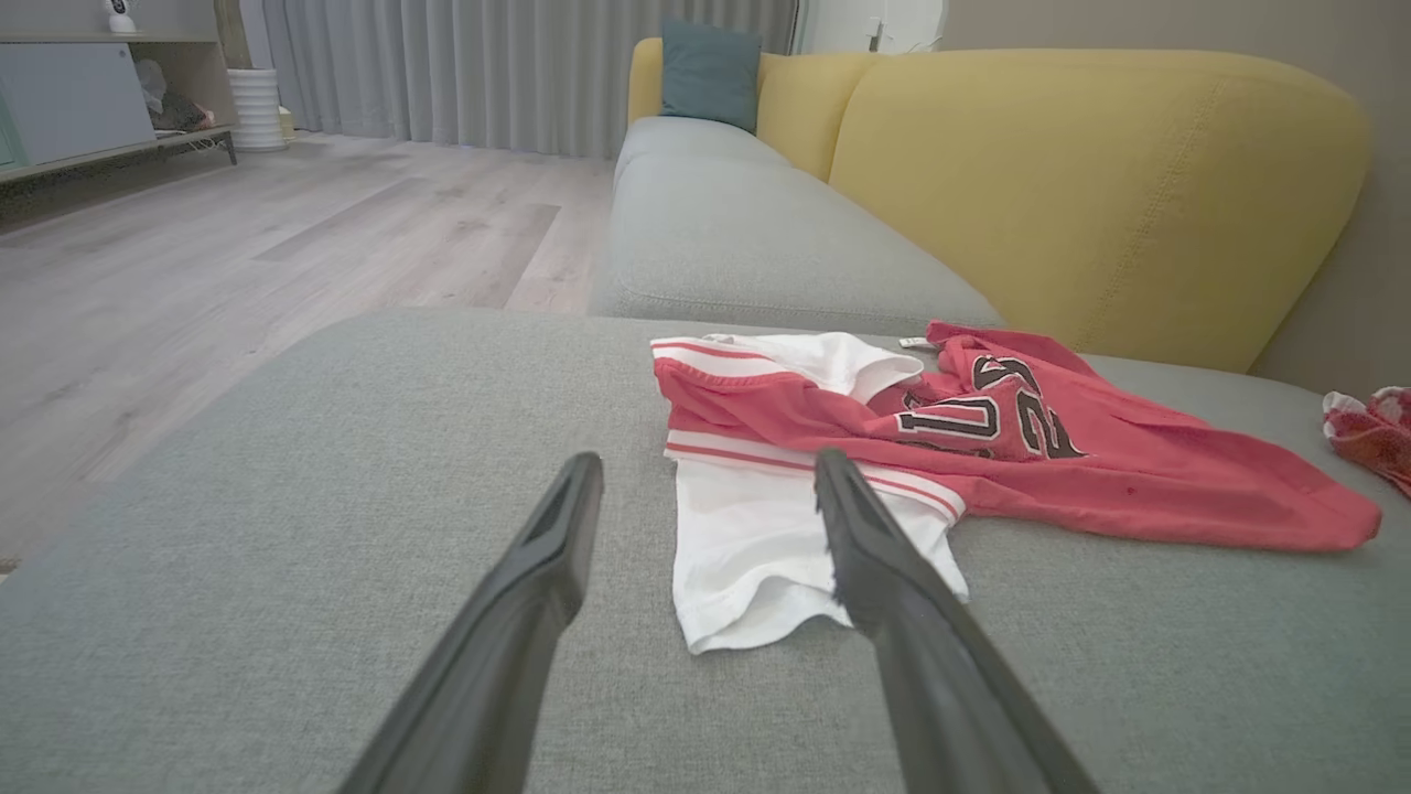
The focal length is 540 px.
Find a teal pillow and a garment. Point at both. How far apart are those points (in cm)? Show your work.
Teal pillow: pixel (708, 53), depth ≈ 238.7 cm
Garment: pixel (997, 437), depth ≈ 29.1 cm
Gap in the image plane ≈ 167.6 cm
Depth gap = 238.7 − 29.1 = 209.6 cm
Total distance = √(gap in the image plane² + depth gap²) = √(167.6² + 209.6²) = 268.4 cm
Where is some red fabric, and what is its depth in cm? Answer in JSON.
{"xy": [1124, 470], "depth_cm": 30.1}
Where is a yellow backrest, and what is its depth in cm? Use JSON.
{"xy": [1124, 183], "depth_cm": 60.5}
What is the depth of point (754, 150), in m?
1.763
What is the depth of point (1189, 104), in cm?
55.3
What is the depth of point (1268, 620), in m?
0.248
